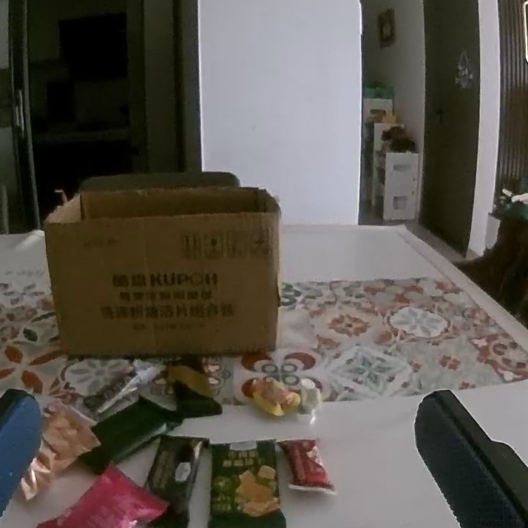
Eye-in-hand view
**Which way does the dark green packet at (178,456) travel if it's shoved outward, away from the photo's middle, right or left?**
Left.

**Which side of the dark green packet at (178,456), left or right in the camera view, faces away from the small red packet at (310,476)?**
Left.

